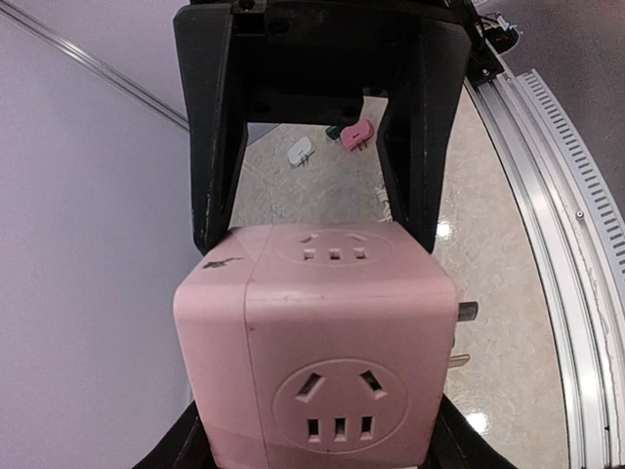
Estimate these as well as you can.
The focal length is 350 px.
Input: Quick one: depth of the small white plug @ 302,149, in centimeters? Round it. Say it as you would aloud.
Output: seventy-seven centimetres
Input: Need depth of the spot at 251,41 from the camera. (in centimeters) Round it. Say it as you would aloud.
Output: eleven centimetres
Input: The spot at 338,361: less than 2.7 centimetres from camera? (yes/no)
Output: no
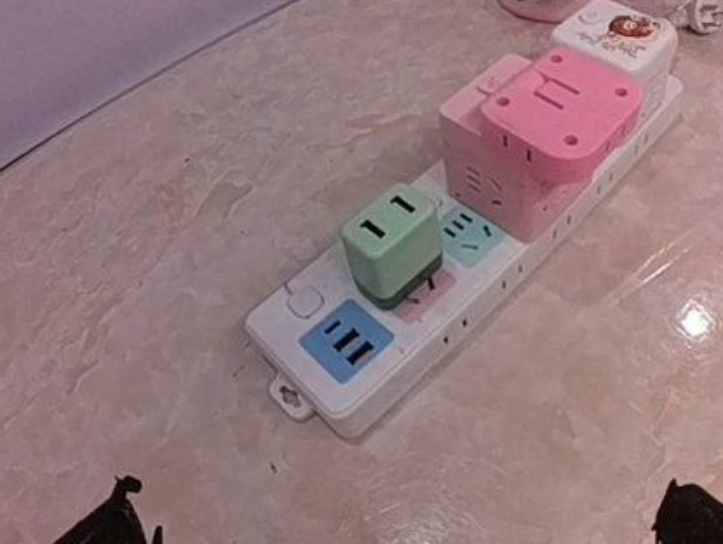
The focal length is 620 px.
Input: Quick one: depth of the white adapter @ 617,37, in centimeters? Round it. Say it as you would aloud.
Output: twenty-nine centimetres
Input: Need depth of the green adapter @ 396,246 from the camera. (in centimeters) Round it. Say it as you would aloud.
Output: twenty-six centimetres
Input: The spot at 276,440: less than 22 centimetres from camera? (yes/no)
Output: no
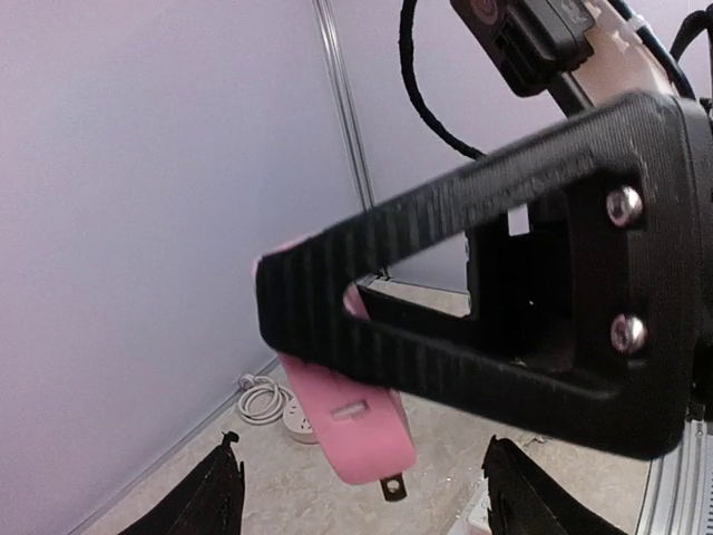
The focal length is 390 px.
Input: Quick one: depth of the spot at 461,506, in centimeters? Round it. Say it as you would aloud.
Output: forty-four centimetres
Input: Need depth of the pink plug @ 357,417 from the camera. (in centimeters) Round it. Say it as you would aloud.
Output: eight centimetres
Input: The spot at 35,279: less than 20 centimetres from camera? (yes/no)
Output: no
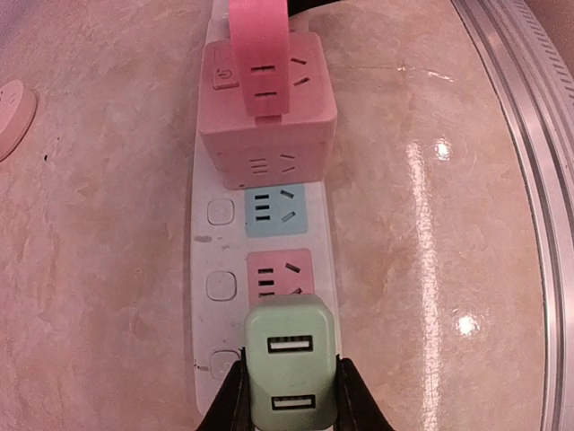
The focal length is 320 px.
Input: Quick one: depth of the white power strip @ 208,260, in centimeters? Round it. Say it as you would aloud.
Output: seventeen centimetres
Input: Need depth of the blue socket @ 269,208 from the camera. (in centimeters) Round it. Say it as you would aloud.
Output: seventeen centimetres
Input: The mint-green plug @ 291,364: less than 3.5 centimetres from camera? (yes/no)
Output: no
